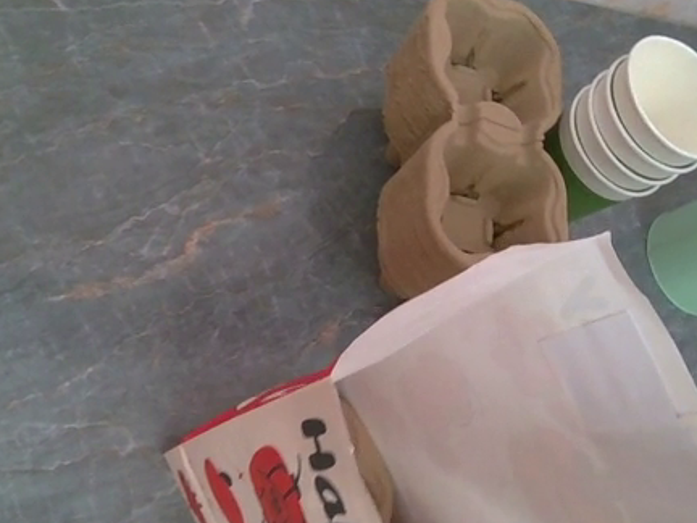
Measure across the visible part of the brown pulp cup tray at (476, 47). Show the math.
Physical span ≈ 12.2 cm
Edges: (386, 80), (558, 52)
Span in pixels = √((558 − 386)² + (80 − 52)²) = 174 px
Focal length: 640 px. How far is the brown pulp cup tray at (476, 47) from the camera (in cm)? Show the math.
Distance from the camera = focal length × physical span / span in pixels = 640 × 12.2 / 174 = 44.9 cm
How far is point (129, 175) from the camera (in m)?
0.426
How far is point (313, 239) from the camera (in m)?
0.466
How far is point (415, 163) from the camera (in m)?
0.399
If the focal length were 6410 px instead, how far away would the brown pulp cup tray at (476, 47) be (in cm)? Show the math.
Distance from the camera = focal length × physical span / span in pixels = 6410 × 12.2 / 174 = 449.4 cm
